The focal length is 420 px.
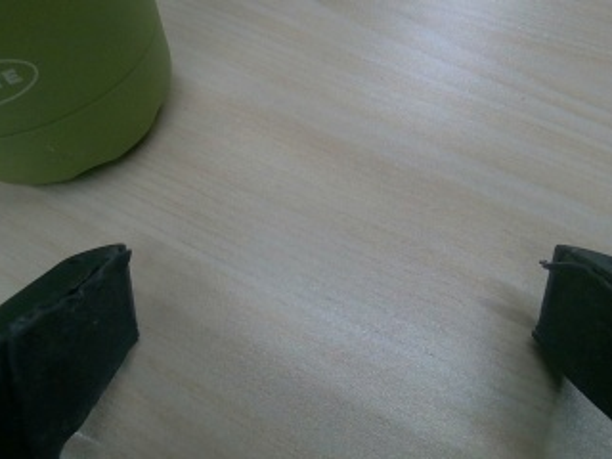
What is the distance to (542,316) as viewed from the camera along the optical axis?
83mm

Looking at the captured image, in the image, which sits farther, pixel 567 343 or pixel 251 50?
pixel 251 50

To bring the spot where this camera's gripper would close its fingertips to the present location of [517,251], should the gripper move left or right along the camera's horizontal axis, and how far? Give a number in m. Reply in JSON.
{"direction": "right", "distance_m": 0.048}

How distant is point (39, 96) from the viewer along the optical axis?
0.085 m

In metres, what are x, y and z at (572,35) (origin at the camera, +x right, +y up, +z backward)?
(0.093, 0.068, -0.146)

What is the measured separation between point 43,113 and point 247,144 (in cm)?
5.2

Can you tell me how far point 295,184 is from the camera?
11.6cm

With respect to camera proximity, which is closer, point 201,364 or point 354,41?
point 201,364

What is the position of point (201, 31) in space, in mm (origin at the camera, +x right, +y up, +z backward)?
(-36, 69, -143)

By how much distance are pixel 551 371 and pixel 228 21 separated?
0.472ft

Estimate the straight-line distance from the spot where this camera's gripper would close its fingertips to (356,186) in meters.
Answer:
0.020

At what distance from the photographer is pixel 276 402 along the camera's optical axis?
0.297 ft

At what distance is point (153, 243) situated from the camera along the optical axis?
10.7 cm

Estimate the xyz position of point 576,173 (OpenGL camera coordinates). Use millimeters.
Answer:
(77, 16, -120)

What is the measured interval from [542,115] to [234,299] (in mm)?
108

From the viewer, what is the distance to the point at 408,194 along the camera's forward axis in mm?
115

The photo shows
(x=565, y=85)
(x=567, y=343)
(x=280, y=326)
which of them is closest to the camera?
(x=567, y=343)

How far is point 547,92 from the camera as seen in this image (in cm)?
13.3

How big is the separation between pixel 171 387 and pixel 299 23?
12.4 cm

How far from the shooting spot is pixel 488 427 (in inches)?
3.52

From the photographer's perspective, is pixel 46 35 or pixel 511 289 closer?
pixel 46 35

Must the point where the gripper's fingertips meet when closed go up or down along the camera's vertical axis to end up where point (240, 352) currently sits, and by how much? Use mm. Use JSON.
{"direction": "down", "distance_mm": 22}

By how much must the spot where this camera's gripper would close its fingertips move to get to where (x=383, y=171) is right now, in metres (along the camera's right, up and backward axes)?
(0.016, 0.023, -0.006)

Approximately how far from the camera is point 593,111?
0.427ft

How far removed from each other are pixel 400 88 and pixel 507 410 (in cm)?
9.5

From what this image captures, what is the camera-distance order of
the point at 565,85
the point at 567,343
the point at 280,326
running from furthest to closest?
the point at 565,85 → the point at 280,326 → the point at 567,343

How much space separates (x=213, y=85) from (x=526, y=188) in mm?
99
